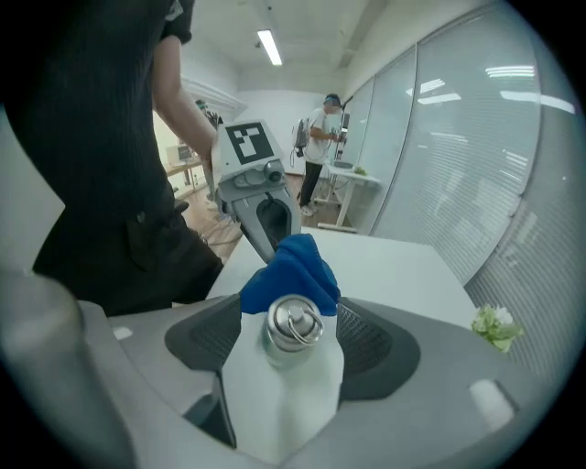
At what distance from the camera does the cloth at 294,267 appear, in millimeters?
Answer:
144 mm
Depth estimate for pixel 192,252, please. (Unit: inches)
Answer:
10.8 in
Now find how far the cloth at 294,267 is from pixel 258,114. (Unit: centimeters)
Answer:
415.8 cm
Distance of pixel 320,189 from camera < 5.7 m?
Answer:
yes
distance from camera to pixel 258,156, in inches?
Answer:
6.1 in
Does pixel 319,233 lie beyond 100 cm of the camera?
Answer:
no
